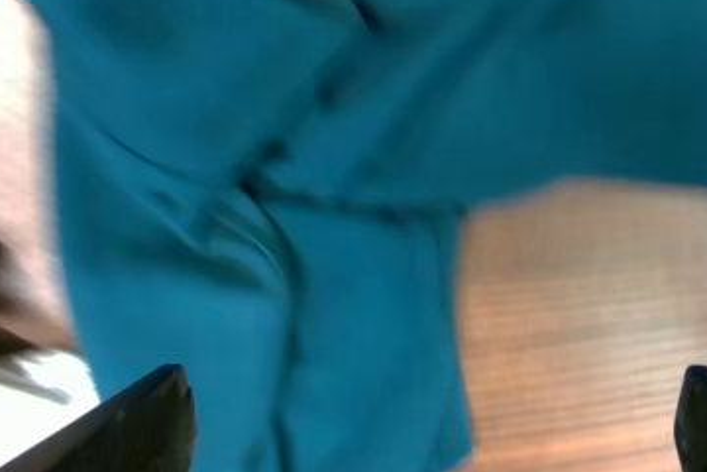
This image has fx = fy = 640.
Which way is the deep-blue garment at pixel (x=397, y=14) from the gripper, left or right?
left
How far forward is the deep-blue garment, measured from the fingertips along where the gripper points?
~19.3 cm
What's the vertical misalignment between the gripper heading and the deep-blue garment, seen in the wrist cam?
1.4 cm up
